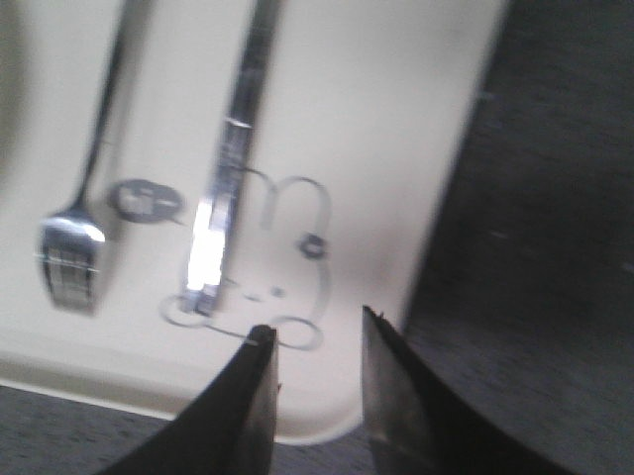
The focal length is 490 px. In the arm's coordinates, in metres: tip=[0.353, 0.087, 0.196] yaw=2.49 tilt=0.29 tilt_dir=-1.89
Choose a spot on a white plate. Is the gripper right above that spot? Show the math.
White plate: at (372, 81)
Where the gripper would land: (343, 288)
Gap right in the image ≈ 0.013 m
Gap up in the image ≈ 0.080 m
Image right, in the arm's axes = (cos(yaw), sin(yaw)) = (cos(2.49), sin(2.49)) = (-0.795, 0.606)
Image up, in the arm's axes = (-sin(yaw), cos(yaw)) = (-0.606, -0.795)
Move = gap right × image right + gap up × image up = 0.013 × (-0.795, 0.606) + 0.080 × (-0.606, -0.795) = (-0.059, -0.056) m
New position = tip + move = (0.353, 0.087) + (-0.059, -0.056) = (0.294, 0.031) m
Distance to move = √((-0.059)² + (-0.056)²) = 0.081 m
Lined up (within 0.02 m)? 0.081 ≥ 0.02, so no
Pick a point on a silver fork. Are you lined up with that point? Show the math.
Silver fork: at (73, 237)
Where the gripper would land: (343, 288)
Gap right in the image ≈ -0.102 m
Gap up in the image ≈ 0.024 m
Image right, in the arm's axes = (cos(yaw), sin(yaw)) = (cos(2.49), sin(2.49)) = (-0.795, 0.606)
Image up, in the arm's axes = (-sin(yaw), cos(yaw)) = (-0.606, -0.795)
Move = gap right × image right + gap up × image up = -0.102 × (-0.795, 0.606) + 0.024 × (-0.606, -0.795) = (0.067, -0.081) m
New position = tip + move = (0.353, 0.087) + (0.067, -0.081) = (0.420, 0.006) m
Distance to move = √(0.067² + (-0.081)²) = 0.105 m
Lined up (within 0.02 m)? 0.105 ≥ 0.02, so no
